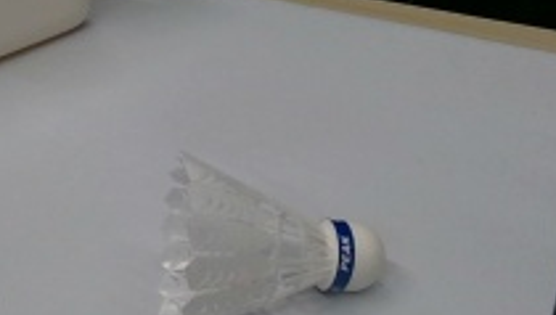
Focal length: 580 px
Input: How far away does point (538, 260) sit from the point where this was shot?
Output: 21.7 cm, roughly.
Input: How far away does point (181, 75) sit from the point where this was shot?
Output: 36.5 cm, roughly.
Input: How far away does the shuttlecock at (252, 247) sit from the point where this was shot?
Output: 19.0 cm, roughly.
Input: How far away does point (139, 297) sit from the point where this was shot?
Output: 20.7 cm, roughly.
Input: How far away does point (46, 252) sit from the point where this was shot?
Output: 22.9 cm, roughly.
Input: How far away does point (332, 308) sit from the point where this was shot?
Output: 20.0 cm, roughly.
